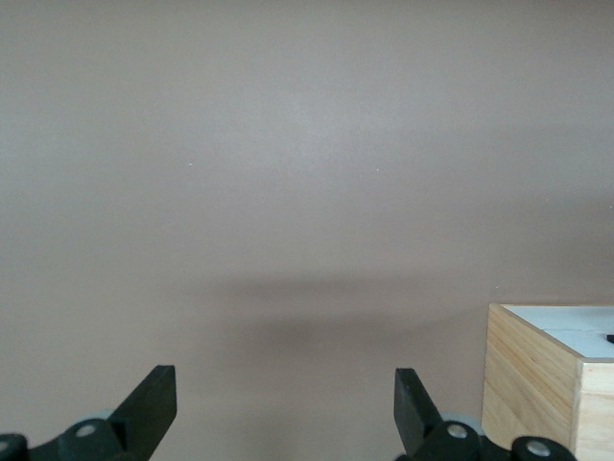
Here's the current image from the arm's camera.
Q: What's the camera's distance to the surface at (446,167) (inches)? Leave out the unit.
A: 21.4
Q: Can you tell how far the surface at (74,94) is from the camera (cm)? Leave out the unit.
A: 54.0
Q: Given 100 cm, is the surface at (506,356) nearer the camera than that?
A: Yes.
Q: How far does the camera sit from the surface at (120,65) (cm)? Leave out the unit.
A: 53.3
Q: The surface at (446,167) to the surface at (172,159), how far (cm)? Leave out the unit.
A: 40.5
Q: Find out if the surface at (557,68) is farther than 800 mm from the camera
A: No.
